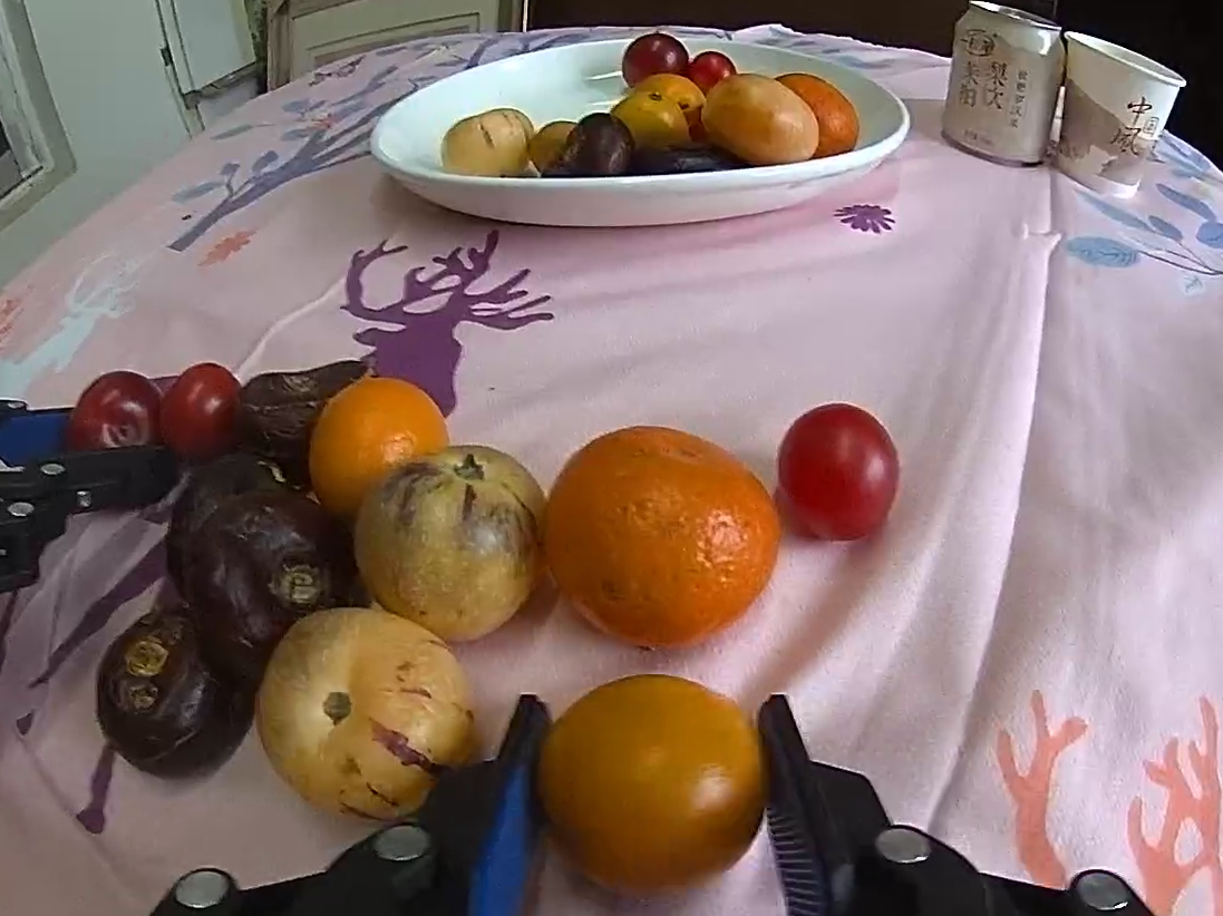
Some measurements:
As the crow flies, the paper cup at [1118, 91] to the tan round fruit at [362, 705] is 16 inches.
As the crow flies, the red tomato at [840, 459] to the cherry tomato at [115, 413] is 8 inches.
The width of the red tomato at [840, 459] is 1 inch.
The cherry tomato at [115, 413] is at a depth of 6 inches.
